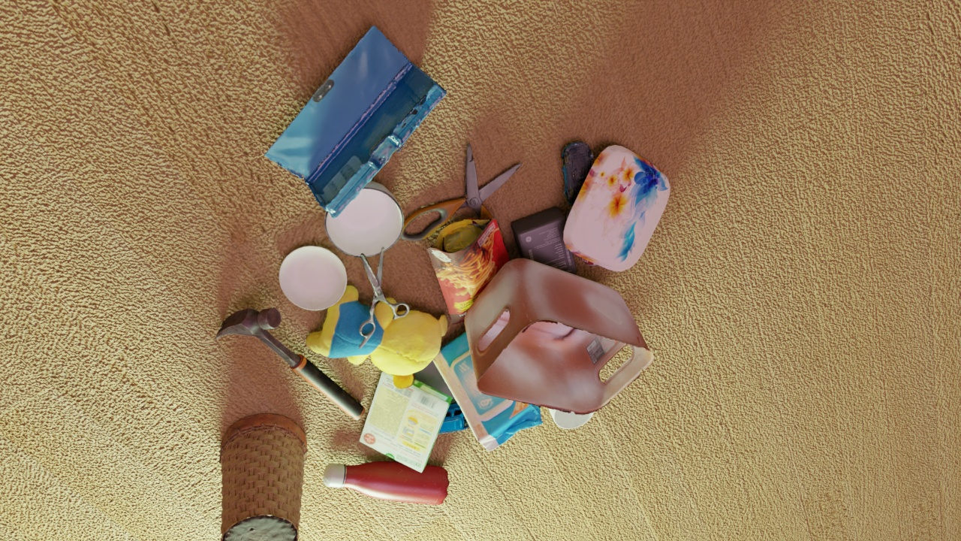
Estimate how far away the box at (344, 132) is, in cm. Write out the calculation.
Opposite edges: (411, 62), (303, 180)
True size ~ 21.4 cm
Size in the image = sqrt((411 - 303)**2 + (180 - 62)**2) = 160 px
Focal length ~ 690 px
Distance from the camera = focal length * true size / size in the image = 690 * 21.4 / 160 = 92.3 cm
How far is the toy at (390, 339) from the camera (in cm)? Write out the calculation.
Opposite edges: (326, 311), (435, 357)
True size ~ 19.5 cm
Size in the image = sqrt((435 - 326)**2 + (357 - 311)**2) = 118 px
Distance from the camera = focal length * true size / size in the image = 690 * 19.5 / 118 = 114.0 cm
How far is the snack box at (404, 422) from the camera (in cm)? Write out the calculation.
Opposite edges: (418, 381), (389, 457)
True size ~ 14.7 cm
Size in the image = sqrt((418 - 389)**2 + (457 - 381)**2) = 81 px
Distance from the camera = focal length * true size / size in the image = 690 * 14.7 / 81 = 125.2 cm
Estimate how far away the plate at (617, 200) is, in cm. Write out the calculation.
Opposite edges: (643, 158), (590, 263)
True size ~ 19.2 cm
Size in the image = sqrt((643 - 590)**2 + (263 - 158)**2) = 118 px
Distance from the camera = focal length * true size / size in the image = 690 * 19.2 / 118 = 112.3 cm
